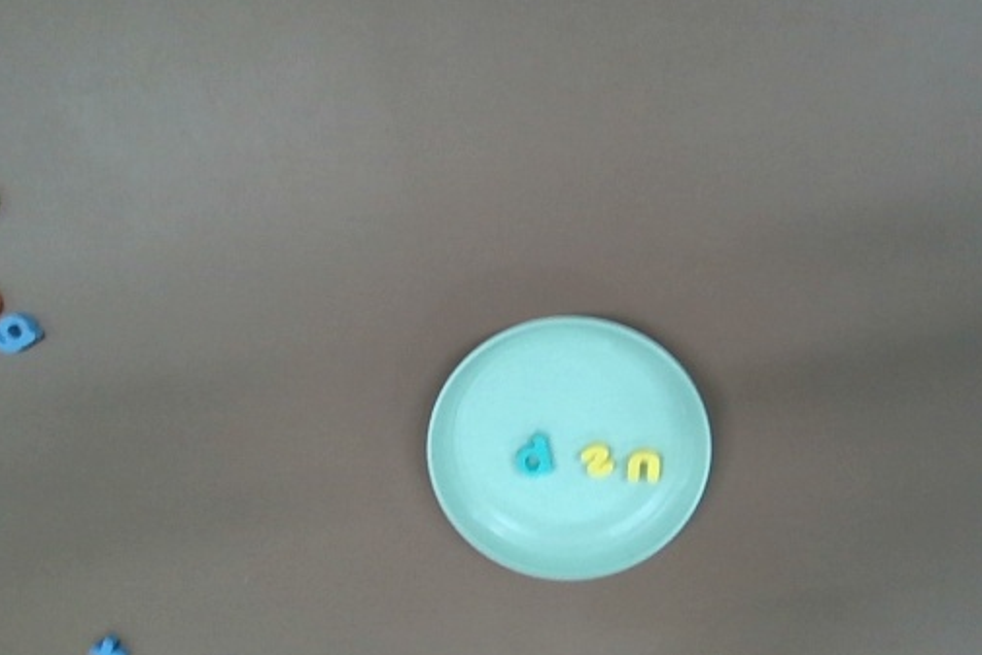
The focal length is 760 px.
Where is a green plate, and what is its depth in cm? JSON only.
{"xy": [568, 376], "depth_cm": 53.0}
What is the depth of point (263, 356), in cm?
54.3
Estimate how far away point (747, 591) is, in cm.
58.5
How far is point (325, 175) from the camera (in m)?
0.497
